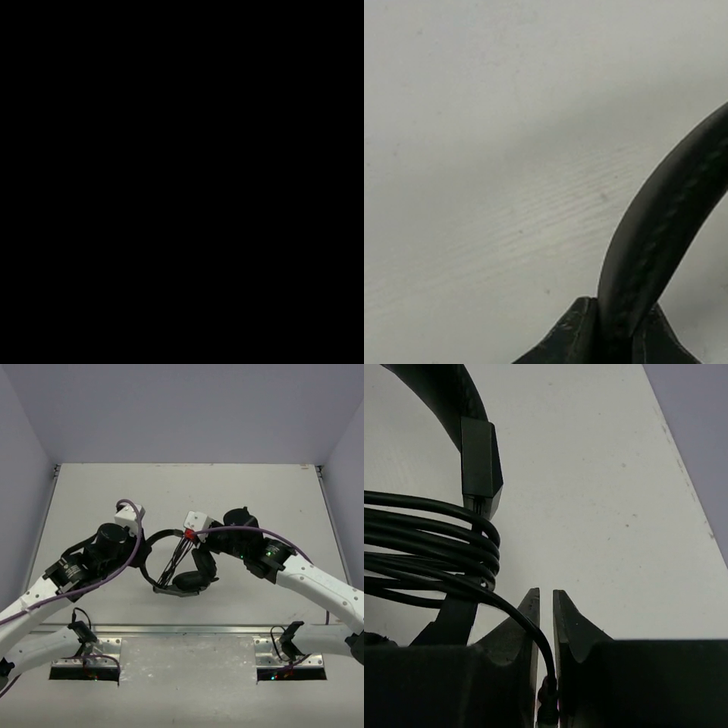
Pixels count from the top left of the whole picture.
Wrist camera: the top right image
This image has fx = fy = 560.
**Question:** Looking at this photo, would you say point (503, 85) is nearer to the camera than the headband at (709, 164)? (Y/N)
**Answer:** N.

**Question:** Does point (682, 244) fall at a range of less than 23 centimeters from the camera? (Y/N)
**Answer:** Y.

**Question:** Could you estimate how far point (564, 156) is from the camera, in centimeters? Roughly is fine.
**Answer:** Maybe 41 centimeters.

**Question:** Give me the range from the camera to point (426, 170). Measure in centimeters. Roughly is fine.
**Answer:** The camera is 40 centimeters from point (426, 170).

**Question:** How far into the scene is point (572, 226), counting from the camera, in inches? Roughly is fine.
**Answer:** It's roughly 16 inches from the lens.

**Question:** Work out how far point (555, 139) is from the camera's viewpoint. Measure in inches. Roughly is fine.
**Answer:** I'd estimate 16 inches.

